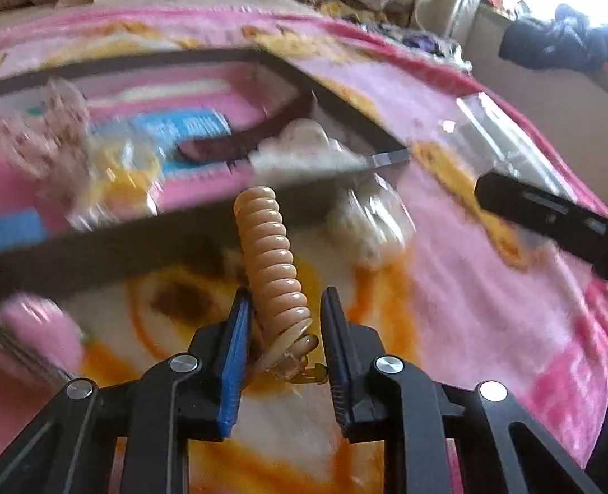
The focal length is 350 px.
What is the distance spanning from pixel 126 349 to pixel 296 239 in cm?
10.6

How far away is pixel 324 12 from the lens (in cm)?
133.4

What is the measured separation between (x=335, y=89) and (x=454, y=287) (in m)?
0.269

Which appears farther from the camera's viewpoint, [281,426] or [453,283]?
[453,283]

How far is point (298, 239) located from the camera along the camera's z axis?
0.630 feet

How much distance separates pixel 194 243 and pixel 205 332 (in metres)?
0.069

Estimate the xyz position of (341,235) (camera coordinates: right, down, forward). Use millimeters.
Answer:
(21, -6, 190)

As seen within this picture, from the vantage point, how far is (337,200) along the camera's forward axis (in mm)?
193

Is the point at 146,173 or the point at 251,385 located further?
the point at 146,173

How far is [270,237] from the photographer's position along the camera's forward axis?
4.66 inches

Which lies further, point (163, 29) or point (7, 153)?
point (163, 29)

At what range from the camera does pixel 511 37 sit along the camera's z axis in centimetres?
124.4

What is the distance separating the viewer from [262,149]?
0.197 meters

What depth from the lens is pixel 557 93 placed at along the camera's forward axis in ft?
3.727

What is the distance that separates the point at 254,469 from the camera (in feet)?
0.369

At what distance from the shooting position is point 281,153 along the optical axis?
0.649 ft

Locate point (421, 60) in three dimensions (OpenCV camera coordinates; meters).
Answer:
(0.201, -0.304, 0.492)

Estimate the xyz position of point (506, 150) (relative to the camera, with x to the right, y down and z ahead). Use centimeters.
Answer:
(9.5, -4.2, 13.6)

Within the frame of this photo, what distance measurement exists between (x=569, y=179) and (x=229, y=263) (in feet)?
1.569

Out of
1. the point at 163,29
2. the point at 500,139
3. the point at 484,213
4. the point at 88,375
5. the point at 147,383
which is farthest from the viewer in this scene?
the point at 163,29

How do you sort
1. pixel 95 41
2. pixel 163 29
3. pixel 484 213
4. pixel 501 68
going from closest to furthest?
pixel 484 213 → pixel 95 41 → pixel 163 29 → pixel 501 68

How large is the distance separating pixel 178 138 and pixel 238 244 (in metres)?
0.108

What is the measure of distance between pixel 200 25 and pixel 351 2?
130.0 centimetres
